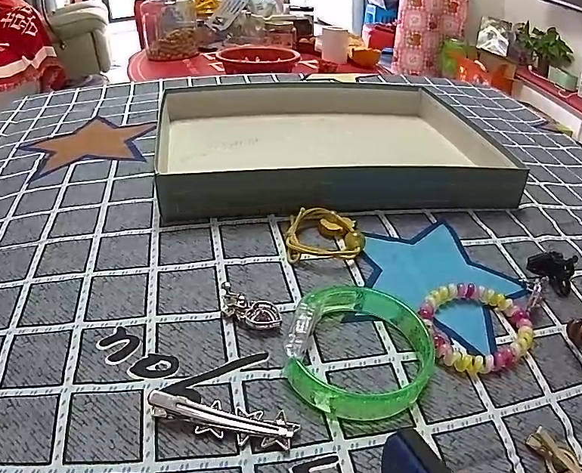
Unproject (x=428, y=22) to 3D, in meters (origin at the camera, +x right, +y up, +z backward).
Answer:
(0.861, 1.256, -2.472)

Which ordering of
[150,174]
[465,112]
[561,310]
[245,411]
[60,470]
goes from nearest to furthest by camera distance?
[60,470] → [245,411] → [561,310] → [150,174] → [465,112]

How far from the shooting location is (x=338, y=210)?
1.067ft

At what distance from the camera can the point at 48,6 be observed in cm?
275.6

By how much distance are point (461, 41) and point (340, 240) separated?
8.944 ft

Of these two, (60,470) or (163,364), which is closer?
(60,470)

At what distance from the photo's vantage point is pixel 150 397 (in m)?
0.18

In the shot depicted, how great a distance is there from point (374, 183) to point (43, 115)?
42.9 cm

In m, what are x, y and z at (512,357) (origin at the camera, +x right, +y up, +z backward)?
(0.116, -0.056, -0.214)

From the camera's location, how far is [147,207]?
1.052 feet

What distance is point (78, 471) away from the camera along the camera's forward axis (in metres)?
0.15

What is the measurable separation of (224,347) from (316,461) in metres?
0.07

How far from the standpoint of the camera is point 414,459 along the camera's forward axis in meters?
0.09

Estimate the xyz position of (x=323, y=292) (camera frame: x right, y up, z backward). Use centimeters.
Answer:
(1.8, -2.9, -24.5)

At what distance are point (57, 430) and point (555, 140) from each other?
602 mm

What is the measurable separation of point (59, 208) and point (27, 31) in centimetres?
205.5

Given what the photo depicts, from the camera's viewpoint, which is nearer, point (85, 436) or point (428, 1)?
point (85, 436)

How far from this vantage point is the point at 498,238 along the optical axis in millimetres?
316

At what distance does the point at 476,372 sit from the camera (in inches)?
8.33

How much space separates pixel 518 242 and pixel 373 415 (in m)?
0.20

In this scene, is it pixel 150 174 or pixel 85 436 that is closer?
pixel 85 436

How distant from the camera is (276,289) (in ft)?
0.84

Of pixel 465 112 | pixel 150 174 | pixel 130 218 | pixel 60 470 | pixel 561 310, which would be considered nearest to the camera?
pixel 60 470
